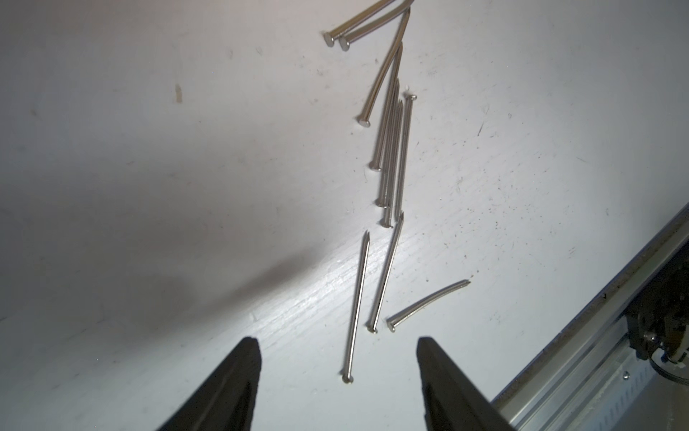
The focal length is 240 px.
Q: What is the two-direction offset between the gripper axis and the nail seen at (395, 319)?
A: Right: 3.7 cm, down: 4.8 cm.
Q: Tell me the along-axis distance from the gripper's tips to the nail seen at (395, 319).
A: About 5.4 cm.
